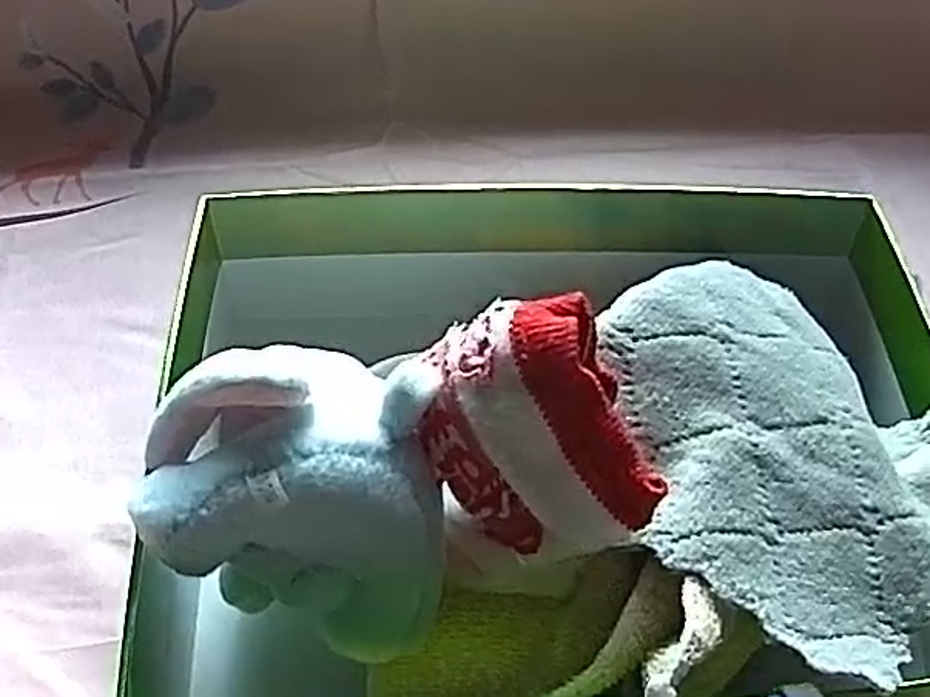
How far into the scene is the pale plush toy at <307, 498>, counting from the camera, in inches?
About 9.6 inches from the camera.
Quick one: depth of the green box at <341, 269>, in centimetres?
The depth is 37.9 centimetres.
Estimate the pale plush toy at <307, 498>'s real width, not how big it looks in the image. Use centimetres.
I'd put it at 8.7 centimetres.
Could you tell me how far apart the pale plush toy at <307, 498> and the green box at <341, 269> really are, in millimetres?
About 159 millimetres apart.
